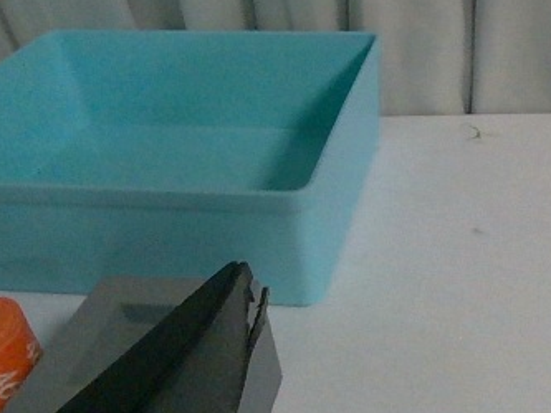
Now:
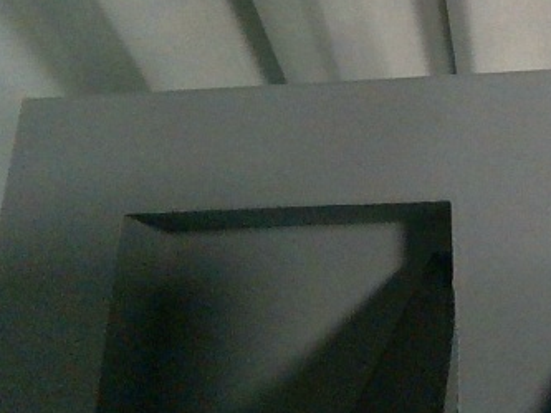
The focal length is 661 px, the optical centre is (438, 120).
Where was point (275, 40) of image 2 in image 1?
out of view
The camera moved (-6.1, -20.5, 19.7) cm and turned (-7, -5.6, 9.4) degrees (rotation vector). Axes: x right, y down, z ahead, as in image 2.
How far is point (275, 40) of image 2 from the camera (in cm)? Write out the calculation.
Match in image 1: out of view, so can't triangulate
Depth ≈ 31.7 cm
